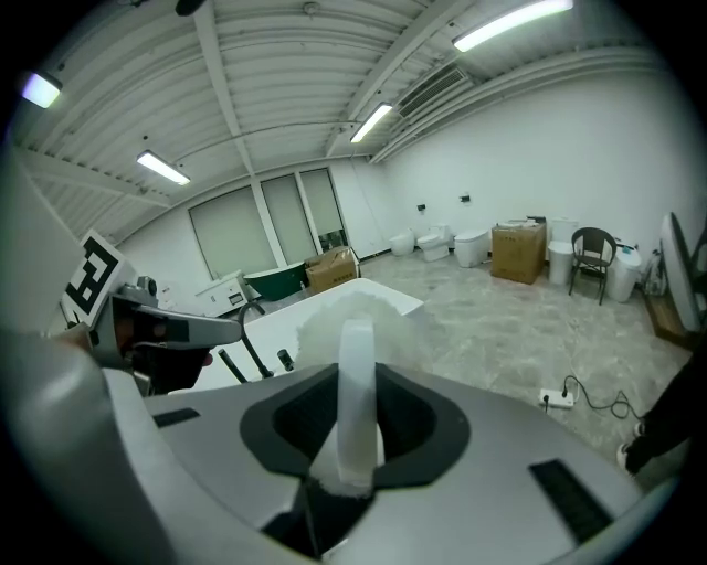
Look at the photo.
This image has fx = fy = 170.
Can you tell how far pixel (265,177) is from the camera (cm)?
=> 317.4 centimeters.
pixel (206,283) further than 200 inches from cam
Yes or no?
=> No.
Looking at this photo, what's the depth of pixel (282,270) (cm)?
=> 306.2 centimeters.
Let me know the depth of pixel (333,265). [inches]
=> 104.8 inches.
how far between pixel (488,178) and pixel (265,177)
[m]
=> 4.477 meters.
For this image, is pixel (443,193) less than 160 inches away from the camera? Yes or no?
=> Yes.
